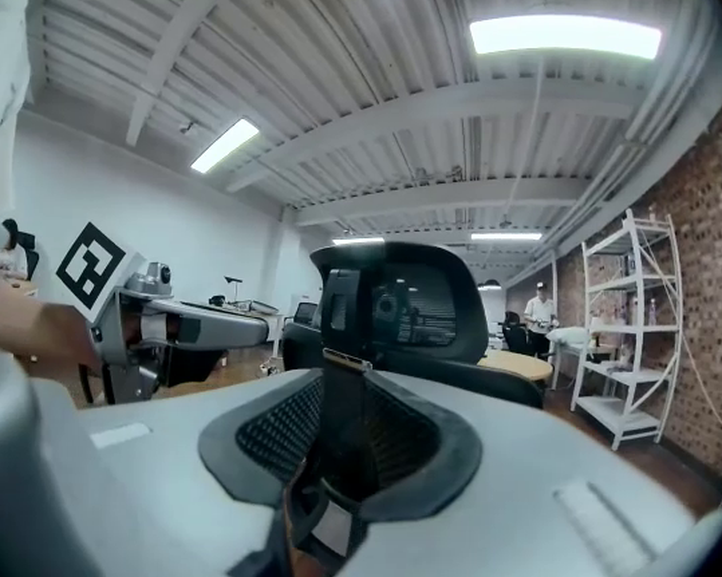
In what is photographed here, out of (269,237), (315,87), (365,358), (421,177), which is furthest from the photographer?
(269,237)

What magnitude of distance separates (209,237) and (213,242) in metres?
0.116

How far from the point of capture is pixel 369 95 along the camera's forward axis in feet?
4.736

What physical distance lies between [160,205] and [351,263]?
352.3 centimetres

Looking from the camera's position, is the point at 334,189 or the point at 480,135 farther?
the point at 334,189

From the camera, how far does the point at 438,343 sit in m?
0.272

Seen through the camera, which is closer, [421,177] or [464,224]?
[421,177]

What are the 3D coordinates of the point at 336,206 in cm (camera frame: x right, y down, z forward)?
(-44.2, -153.9, 359.2)

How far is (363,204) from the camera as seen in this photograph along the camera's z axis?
10.943 ft

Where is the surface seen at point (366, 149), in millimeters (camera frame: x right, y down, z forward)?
(96, -1749, 2209)

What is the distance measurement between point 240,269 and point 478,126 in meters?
4.182

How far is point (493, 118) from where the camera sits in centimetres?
144.4

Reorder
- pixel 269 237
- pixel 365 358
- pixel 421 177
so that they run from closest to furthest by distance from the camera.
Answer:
pixel 365 358 → pixel 421 177 → pixel 269 237

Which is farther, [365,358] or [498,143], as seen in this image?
[498,143]

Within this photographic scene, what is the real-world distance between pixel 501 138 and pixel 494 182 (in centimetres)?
80.2

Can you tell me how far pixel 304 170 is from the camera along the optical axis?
8.958 feet

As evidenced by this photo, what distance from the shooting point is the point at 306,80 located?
124.7 cm

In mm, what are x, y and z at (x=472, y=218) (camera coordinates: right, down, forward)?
(2264, -1356, 3697)

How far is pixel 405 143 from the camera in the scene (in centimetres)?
206.0

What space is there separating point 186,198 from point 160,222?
1.869 feet

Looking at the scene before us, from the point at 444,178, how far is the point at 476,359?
3.110m

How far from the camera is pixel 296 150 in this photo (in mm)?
1980

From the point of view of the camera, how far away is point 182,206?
2.276 m
